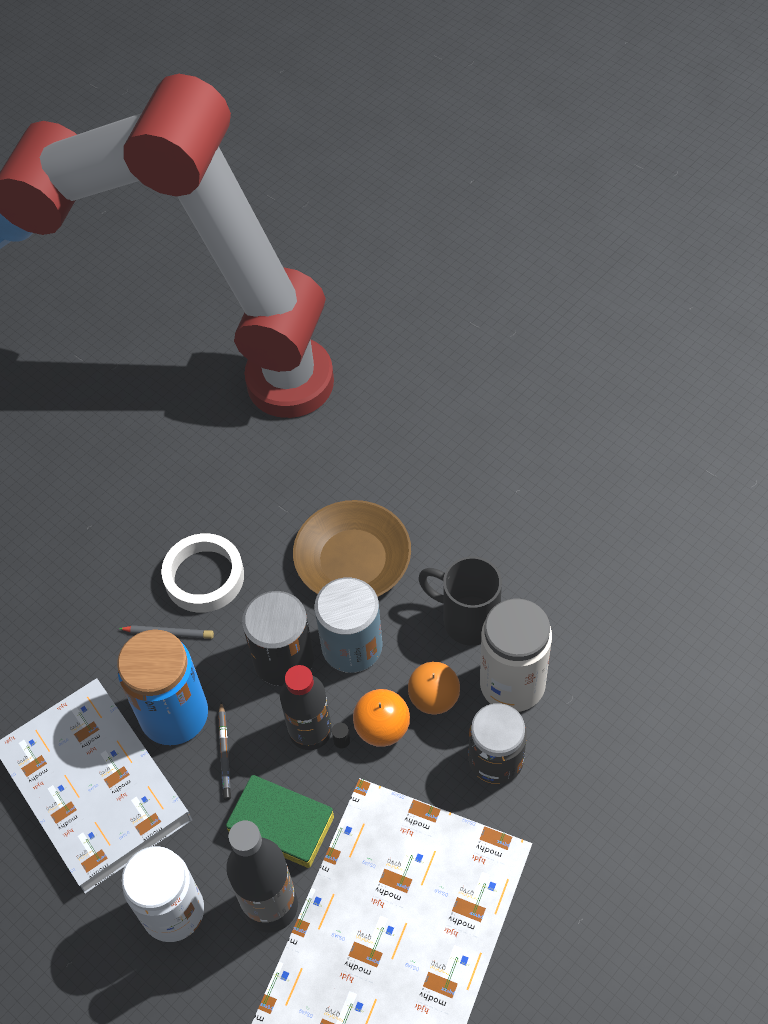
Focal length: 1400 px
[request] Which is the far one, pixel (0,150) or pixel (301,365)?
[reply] pixel (0,150)
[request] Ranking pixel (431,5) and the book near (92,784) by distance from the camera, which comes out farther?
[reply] pixel (431,5)
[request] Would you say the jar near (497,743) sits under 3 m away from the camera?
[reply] yes
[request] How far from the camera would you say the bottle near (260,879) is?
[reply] around 1.39 m
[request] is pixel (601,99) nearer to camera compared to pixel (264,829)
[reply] no
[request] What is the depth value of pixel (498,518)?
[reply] around 1.79 m
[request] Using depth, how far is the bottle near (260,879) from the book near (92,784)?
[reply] around 0.29 m
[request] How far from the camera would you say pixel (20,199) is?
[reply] around 1.65 m
